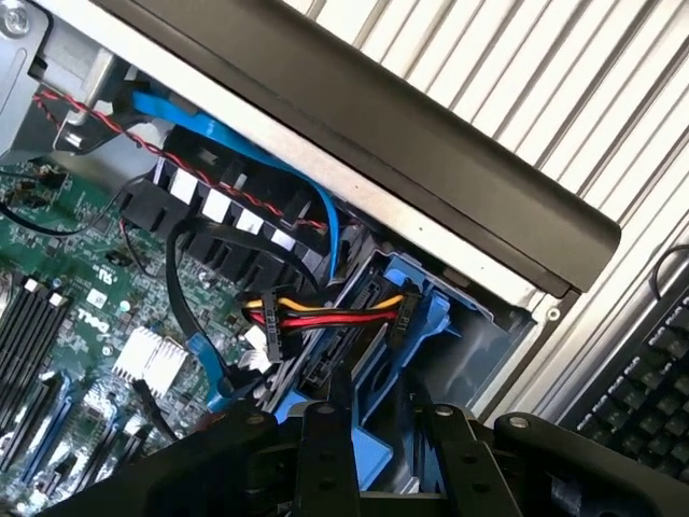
Input: For the disk at column 371, row 377 and the keyboard at column 646, row 389, which is farther from the camera?
A. the keyboard B. the disk
Output: A
Input: For pixel column 58, row 148 and pixel column 155, row 447, which is farther from the camera?
A. pixel column 58, row 148 B. pixel column 155, row 447
Output: B
Input: For pixel column 521, row 266 and pixel column 314, row 363, which is farther from the camera?
A. pixel column 314, row 363 B. pixel column 521, row 266
Output: A
Input: depth of pixel column 350, row 192
A. 6 inches B. 63 inches C. 29 inches D. 13 inches
Output: A
